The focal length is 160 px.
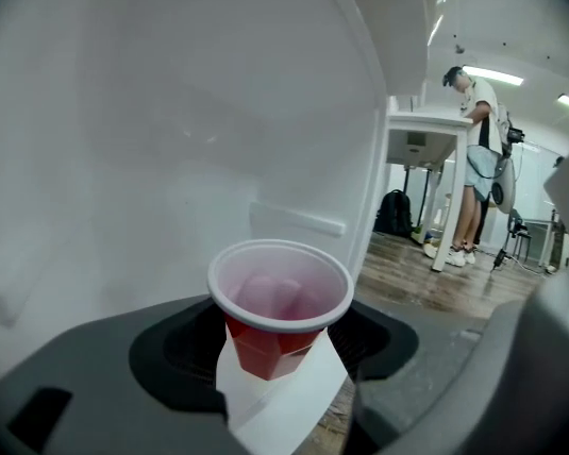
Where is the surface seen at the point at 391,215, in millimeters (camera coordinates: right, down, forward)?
(1148, -112, 1537)

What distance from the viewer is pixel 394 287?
494 millimetres

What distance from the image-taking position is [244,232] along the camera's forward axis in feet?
0.80

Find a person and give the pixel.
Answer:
(477, 150)

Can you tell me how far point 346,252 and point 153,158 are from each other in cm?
22.3

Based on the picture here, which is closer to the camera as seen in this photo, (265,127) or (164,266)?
(164,266)

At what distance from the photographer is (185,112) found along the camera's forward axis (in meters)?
0.12

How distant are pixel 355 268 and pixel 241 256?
13.8 cm

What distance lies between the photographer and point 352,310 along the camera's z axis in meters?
0.07

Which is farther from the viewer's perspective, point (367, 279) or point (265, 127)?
point (367, 279)

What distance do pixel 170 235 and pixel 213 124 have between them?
13.7cm

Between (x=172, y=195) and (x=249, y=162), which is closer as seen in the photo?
(x=172, y=195)

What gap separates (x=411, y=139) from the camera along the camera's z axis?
745mm

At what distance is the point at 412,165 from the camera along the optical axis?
3.894ft

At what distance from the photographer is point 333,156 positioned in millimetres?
162

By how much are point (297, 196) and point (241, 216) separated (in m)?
0.09

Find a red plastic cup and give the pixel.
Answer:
(280, 306)

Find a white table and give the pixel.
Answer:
(423, 131)

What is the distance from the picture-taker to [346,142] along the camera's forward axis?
151mm

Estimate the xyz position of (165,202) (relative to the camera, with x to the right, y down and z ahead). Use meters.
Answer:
(-0.125, -0.024, 0.143)
